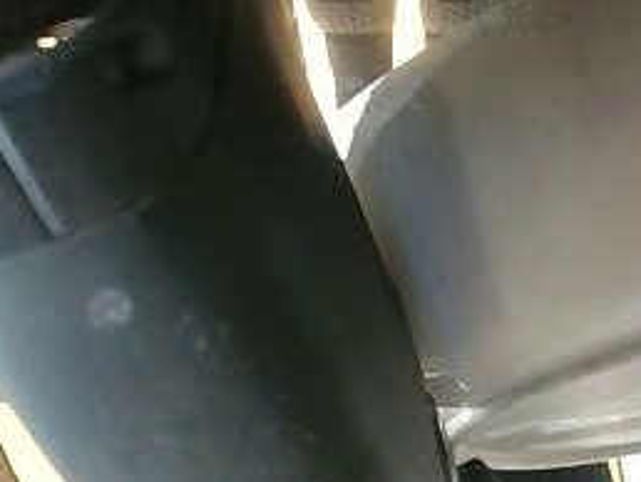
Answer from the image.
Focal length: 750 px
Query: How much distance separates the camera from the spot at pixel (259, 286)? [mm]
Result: 61 millimetres.
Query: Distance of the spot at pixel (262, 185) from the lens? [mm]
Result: 59 millimetres.
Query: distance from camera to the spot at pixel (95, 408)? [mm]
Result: 65 millimetres.
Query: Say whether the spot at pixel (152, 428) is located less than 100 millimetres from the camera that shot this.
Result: Yes.
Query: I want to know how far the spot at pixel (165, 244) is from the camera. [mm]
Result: 57 millimetres.
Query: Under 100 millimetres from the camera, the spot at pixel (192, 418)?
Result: Yes.
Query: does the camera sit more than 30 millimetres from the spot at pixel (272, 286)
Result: Yes.
